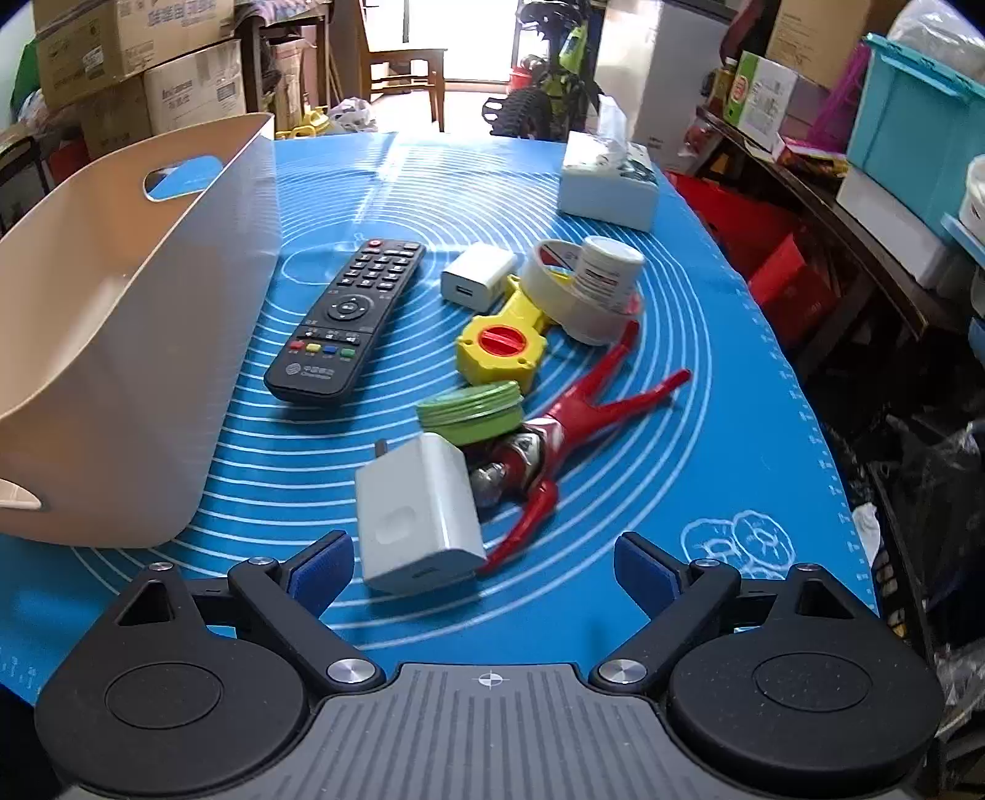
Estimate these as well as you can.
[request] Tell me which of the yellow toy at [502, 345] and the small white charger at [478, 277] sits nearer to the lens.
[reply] That's the yellow toy.
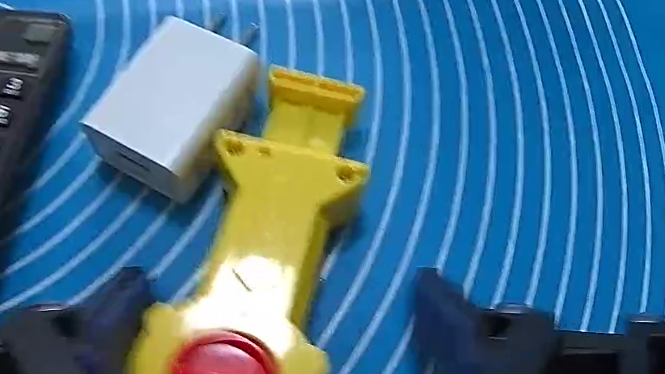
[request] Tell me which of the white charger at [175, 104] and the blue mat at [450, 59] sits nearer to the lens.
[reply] That's the white charger.
